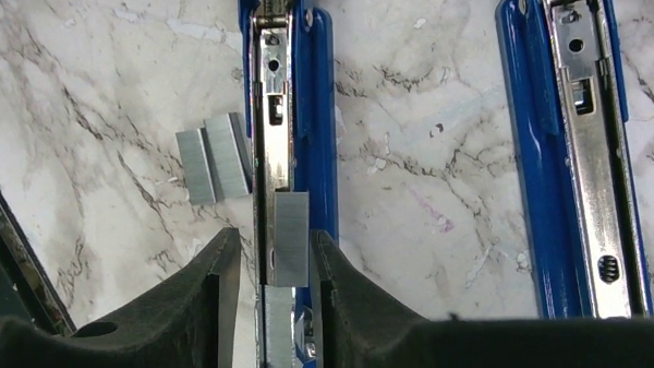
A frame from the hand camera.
Query: Determine whether the stapler at <555, 16> is within 30 centimeters of the end-effector fingertips. Format: JSON
Result: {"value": true}
